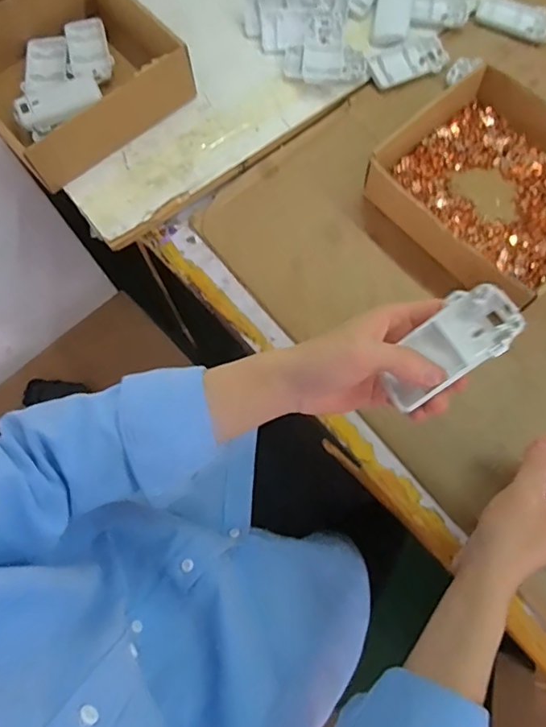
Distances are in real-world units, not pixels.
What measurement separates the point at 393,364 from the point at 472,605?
208mm

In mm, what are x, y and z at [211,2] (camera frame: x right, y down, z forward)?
(-78, -459, 635)

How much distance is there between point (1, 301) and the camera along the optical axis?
2.410ft

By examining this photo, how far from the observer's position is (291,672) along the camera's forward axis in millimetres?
470

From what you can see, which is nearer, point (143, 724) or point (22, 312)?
point (143, 724)

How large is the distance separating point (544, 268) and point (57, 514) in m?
0.48

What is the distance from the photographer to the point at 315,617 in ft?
1.65

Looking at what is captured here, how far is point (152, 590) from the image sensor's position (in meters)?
0.47

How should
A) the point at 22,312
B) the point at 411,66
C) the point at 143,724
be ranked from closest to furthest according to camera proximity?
the point at 143,724 → the point at 411,66 → the point at 22,312

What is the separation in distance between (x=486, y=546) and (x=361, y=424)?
151 millimetres

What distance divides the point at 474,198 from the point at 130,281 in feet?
2.11

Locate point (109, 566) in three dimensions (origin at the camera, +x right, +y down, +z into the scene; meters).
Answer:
(-0.150, 0.185, 0.489)

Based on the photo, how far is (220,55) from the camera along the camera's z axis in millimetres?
617

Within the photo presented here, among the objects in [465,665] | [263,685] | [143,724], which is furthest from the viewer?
[263,685]

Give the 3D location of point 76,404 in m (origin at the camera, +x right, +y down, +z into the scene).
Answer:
(-0.150, 0.030, 0.402)

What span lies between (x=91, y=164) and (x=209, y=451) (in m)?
0.35

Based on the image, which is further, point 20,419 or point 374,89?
point 374,89

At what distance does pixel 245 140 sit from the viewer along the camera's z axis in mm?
569

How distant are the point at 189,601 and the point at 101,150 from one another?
0.46 m

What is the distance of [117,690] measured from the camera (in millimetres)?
326

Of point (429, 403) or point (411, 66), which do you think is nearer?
point (429, 403)

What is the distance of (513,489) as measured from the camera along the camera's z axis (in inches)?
15.56

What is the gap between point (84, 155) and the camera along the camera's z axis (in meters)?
0.55
